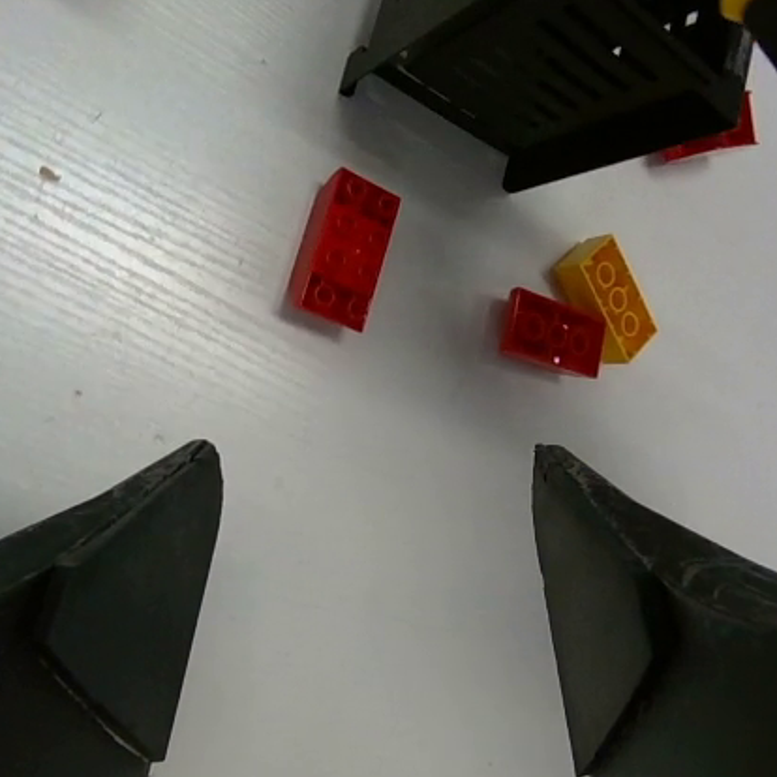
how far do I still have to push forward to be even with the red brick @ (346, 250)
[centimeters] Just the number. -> 15.5
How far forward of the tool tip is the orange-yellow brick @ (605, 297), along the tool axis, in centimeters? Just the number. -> 20.3
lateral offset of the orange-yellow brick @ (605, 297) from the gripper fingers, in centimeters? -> right 11.4
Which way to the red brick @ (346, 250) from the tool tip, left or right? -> left
